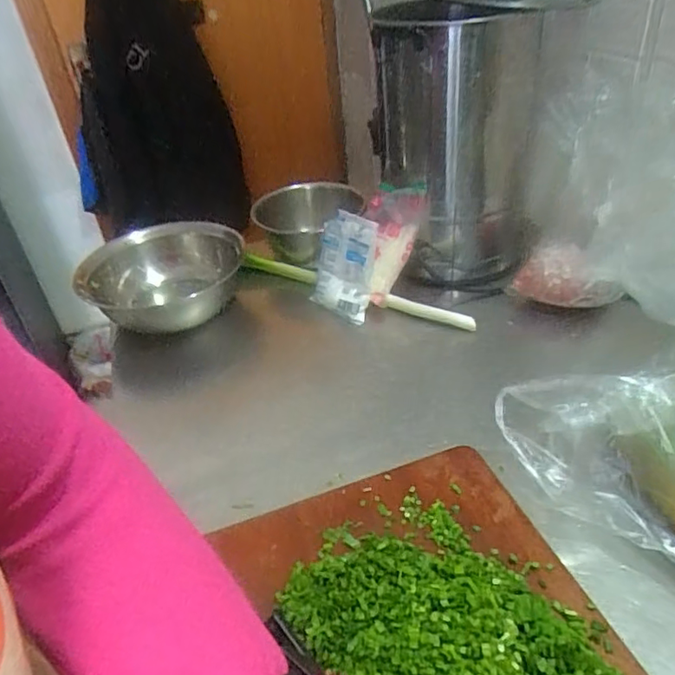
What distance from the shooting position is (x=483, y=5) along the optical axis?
0.623 metres

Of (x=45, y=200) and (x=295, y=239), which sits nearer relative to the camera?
(x=295, y=239)

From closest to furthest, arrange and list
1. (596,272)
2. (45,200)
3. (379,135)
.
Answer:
1. (596,272)
2. (379,135)
3. (45,200)

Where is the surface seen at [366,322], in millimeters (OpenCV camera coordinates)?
(45, -23, 879)

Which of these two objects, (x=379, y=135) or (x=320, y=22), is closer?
(x=379, y=135)

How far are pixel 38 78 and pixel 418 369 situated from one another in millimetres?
1567

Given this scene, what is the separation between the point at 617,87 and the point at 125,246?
2.574ft

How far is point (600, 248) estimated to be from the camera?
78.3 centimetres

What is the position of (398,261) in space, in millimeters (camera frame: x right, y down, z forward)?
(92, -116, 862)

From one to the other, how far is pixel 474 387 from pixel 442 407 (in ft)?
0.173

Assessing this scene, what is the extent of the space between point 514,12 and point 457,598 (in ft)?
2.000

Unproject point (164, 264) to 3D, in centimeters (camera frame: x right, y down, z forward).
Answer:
(-30.1, -12.7, 98.4)

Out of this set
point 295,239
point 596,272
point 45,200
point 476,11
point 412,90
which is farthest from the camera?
point 45,200

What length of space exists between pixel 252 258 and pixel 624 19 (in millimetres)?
652

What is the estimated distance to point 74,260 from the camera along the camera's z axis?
6.533 feet

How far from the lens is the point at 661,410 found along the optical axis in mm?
509

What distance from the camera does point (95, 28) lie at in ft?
5.097

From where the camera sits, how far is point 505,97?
95.9 cm

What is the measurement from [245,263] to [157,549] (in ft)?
2.551

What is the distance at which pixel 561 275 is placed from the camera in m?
0.806

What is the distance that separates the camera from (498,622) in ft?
1.384

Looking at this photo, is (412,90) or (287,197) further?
(287,197)

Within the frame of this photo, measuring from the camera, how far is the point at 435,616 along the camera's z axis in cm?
42.8
